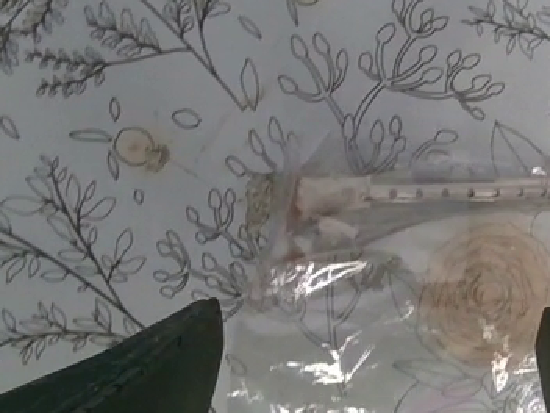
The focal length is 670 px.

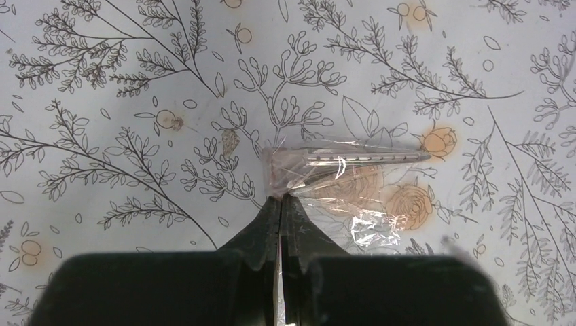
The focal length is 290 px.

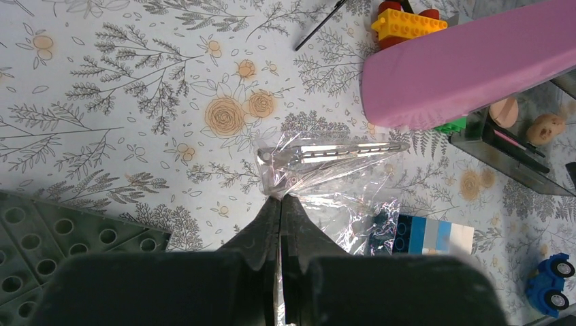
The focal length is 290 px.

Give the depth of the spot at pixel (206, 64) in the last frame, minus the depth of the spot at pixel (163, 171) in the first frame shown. 12.2 cm
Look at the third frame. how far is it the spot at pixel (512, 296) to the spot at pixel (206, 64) 56.0 cm
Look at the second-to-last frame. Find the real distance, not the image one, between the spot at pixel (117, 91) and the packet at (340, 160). 11.3 cm
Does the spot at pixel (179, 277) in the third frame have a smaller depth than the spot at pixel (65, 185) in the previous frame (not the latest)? Yes
